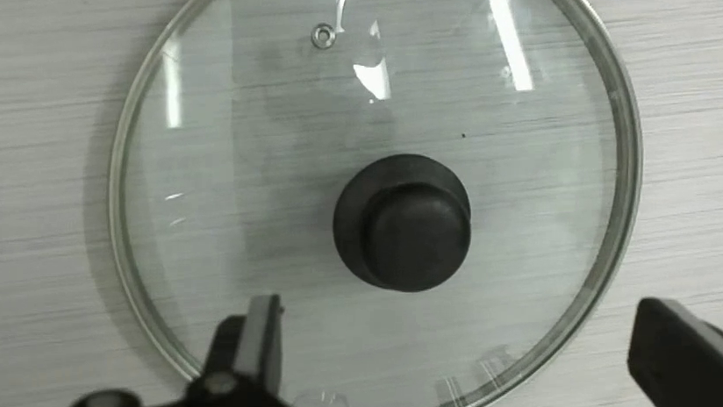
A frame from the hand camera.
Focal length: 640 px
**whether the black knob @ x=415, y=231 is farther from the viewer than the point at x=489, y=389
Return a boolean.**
false

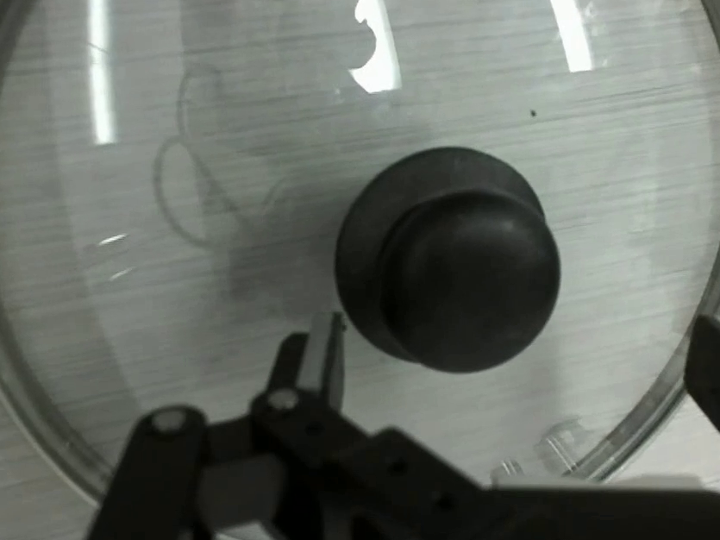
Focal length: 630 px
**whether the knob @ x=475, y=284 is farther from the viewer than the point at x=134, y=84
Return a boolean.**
false

